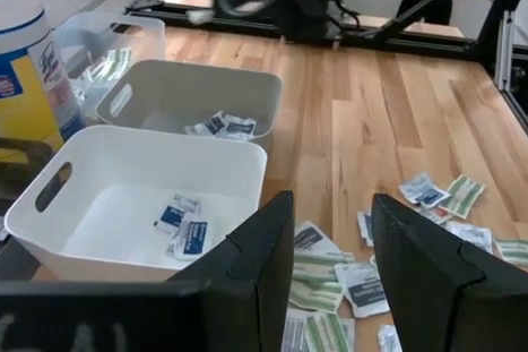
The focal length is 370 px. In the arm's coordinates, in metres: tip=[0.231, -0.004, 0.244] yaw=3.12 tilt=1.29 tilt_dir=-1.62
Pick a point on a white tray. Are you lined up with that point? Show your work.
White tray: at (49, 189)
Going straight down, the gripper lands: below the picture
Gap right in the picture ≈ -0.226 m
Gap up in the picture ≈ 0.167 m
Picture right, in the arm's axes = (cos(yaw), sin(yaw)) = (cos(3.12), sin(3.12)) = (-1.000, 0.022)
Picture up, in the arm's axes = (-sin(yaw), cos(yaw)) = (-0.022, -1.000)
Move = gap right × picture right + gap up × picture up = -0.226 × (-1.000, 0.022) + 0.167 × (-0.022, -1.000) = (0.222, -0.172) m
Target = tip + move = (0.231, -0.004) + (0.222, -0.172) = (0.453, -0.176) m
Length of the move = √(0.222² + (-0.172)²) = 0.281 m
Lined up (within 0.02 m)? 0.281 ≥ 0.02, so no
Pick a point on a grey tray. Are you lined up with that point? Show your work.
Grey tray: at (264, 92)
Going straight down, the gripper lands: below the picture
Gap right in the picture ≈ -0.050 m
Gap up in the picture ≈ 0.369 m
Picture right, in the arm's axes = (cos(yaw), sin(yaw)) = (cos(3.12), sin(3.12)) = (-1.000, 0.022)
Picture up, in the arm's axes = (-sin(yaw), cos(yaw)) = (-0.022, -1.000)
Move = gap right × picture right + gap up × picture up = -0.050 × (-1.000, 0.022) + 0.369 × (-0.022, -1.000) = (0.042, -0.370) m
Target = tip + move = (0.231, -0.004) + (0.042, -0.370) = (0.273, -0.374) m
Length of the move = √(0.042² + (-0.370)²) = 0.372 m
Lined up (within 0.02 m)? 0.372 ≥ 0.02, so no
